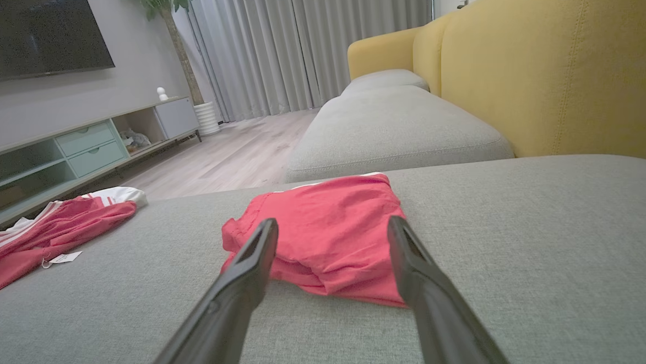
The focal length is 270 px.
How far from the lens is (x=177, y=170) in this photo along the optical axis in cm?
223.2

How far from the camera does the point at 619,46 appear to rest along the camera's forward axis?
0.43m

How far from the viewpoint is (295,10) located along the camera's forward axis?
134.36 inches

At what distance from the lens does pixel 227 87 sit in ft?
12.85

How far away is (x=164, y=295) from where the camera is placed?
26.2 cm

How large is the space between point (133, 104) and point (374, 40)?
95.35 inches

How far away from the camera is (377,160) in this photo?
0.65m

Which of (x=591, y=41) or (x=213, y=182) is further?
(x=213, y=182)

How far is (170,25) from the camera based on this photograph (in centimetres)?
302.5

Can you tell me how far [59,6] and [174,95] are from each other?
4.130 feet

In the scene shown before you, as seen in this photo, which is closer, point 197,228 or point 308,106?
point 197,228

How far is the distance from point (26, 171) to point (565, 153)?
2.53 metres

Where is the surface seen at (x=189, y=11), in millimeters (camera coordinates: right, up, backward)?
(-1708, 2167, -3616)

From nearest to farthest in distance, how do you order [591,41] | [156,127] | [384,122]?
[591,41] < [384,122] < [156,127]

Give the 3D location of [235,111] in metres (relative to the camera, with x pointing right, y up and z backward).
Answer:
(-1.260, 1.005, -4.029)

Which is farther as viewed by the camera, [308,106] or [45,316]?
[308,106]

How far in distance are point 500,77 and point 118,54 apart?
3.20 m

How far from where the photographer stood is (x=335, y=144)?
2.375 ft

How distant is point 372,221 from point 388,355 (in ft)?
0.39

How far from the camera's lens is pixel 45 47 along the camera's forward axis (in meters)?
1.96

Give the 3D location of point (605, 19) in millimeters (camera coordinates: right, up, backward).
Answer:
(458, 266, -423)

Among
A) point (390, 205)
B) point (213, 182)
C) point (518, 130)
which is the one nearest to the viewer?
point (390, 205)

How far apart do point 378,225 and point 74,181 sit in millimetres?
2319
